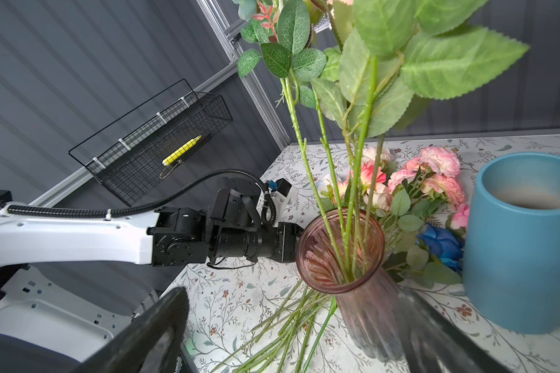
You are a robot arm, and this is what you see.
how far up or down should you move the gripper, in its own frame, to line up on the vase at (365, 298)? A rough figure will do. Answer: down: 13cm
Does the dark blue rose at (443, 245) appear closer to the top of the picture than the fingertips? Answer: yes
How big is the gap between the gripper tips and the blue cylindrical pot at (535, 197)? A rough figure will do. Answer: ~28cm
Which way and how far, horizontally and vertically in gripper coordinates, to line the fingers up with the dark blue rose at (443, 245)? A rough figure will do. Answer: right: 23cm, down: 14cm
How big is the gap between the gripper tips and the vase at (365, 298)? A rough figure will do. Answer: ~18cm
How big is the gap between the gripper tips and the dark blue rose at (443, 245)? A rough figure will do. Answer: ~33cm
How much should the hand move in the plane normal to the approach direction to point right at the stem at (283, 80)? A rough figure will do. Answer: left: 1cm, up: 7cm
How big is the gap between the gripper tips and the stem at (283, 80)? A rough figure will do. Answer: ~20cm
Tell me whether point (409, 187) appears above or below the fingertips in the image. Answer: above
